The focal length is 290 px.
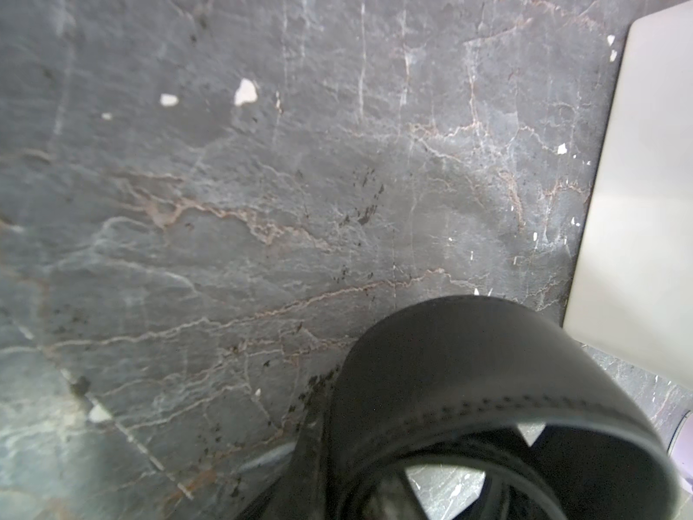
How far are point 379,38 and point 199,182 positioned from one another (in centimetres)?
6.2

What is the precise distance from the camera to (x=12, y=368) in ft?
0.20

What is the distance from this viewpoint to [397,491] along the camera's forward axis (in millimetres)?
69

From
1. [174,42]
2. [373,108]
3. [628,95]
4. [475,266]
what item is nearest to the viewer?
[174,42]

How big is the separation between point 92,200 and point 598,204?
0.21 m

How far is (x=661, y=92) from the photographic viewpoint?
13.6 centimetres

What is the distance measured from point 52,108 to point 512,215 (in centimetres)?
14.7

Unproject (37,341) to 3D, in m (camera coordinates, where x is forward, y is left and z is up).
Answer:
(0.062, 0.065, -0.016)

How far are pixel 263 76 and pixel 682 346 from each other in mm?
205

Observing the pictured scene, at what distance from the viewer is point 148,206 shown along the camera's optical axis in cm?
6.6

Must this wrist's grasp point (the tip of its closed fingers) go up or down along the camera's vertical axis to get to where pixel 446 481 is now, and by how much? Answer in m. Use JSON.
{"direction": "down", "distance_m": 0.055}

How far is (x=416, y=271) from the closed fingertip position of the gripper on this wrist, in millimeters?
52

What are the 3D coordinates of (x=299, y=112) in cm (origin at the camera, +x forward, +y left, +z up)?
(7.6, 1.3, 3.7)

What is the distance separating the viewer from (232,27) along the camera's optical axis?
0.214 ft

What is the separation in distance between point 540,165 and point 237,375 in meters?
0.14

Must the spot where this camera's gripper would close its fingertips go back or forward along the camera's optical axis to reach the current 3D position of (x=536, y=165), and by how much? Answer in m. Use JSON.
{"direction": "forward", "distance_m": 0.031}

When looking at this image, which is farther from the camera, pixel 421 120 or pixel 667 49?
pixel 667 49

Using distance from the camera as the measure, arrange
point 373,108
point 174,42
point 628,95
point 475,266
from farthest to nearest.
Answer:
point 628,95
point 475,266
point 373,108
point 174,42

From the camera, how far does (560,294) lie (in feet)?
0.53

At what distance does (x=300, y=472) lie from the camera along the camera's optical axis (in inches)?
2.86

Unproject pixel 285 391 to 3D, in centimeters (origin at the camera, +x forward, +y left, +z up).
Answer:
(9.1, 1.9, -3.8)

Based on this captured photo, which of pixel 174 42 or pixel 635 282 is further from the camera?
pixel 635 282

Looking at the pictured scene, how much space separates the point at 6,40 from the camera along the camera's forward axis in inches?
1.95

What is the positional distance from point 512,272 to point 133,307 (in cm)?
14.3

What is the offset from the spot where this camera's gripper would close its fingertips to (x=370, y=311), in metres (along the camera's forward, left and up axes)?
(0.004, -0.008, 0.031)

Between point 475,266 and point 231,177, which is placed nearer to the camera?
point 231,177

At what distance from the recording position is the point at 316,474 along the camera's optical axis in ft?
0.23
